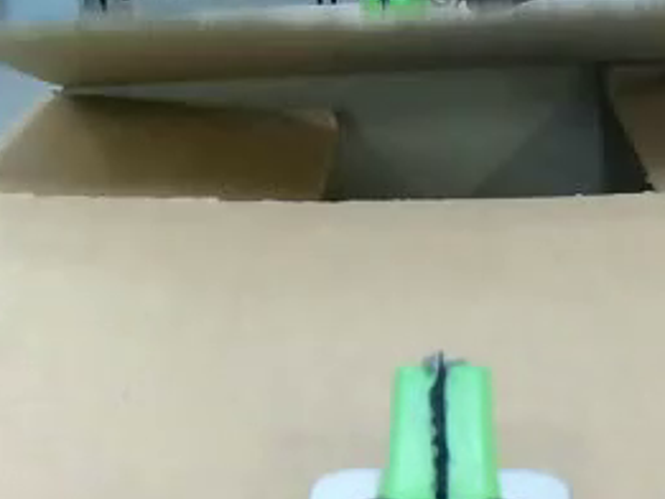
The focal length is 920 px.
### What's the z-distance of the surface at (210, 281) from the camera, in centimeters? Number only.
22.2

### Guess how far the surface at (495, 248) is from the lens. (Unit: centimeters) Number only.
22.6

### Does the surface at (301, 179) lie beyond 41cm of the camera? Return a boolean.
false

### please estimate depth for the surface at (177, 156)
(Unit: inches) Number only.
12.0

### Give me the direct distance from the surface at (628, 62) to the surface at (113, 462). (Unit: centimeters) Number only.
25.1

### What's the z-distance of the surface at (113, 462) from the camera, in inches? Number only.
6.7

